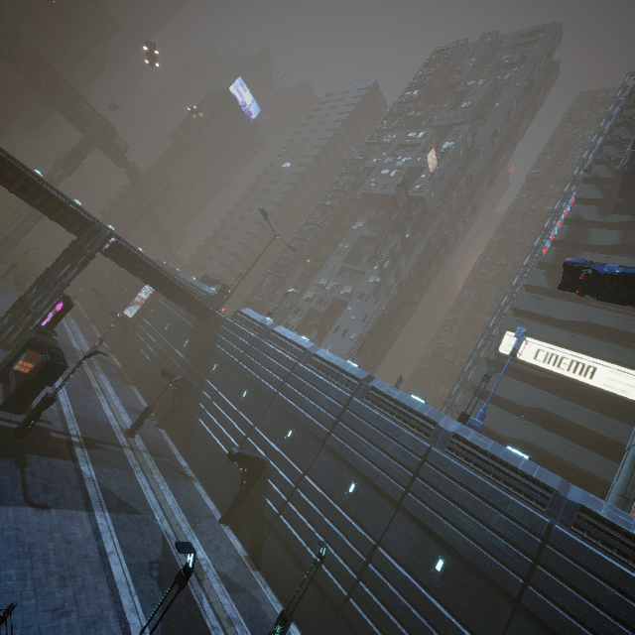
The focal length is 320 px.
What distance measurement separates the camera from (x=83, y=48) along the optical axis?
2675 inches

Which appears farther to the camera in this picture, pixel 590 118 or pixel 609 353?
pixel 590 118

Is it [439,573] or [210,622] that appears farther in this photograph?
[439,573]

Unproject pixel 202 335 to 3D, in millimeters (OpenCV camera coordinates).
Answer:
(-12407, 1987, 34375)

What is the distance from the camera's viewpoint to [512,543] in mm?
14688

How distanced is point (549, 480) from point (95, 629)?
19.8m

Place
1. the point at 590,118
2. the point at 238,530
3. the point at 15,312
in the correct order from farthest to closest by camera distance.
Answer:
1. the point at 590,118
2. the point at 15,312
3. the point at 238,530

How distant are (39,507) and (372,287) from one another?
39371 mm

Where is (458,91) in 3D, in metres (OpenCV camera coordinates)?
(25.55, -40.79, 57.38)

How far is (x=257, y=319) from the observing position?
32250 millimetres

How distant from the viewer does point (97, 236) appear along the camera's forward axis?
2830cm

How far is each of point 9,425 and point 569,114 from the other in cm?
11184

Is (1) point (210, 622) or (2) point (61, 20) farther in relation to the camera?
(2) point (61, 20)

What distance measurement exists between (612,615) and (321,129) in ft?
294

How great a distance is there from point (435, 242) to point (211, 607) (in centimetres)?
5101

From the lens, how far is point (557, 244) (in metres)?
33.6

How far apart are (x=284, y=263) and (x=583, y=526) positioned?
155 feet

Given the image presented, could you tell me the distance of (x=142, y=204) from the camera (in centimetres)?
6738

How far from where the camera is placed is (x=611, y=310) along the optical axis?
1130 inches

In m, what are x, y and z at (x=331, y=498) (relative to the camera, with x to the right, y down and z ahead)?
(0.90, 11.32, 19.84)

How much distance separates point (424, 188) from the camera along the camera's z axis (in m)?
46.5

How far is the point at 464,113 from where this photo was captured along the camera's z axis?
174ft

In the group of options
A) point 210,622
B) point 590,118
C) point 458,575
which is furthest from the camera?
point 590,118
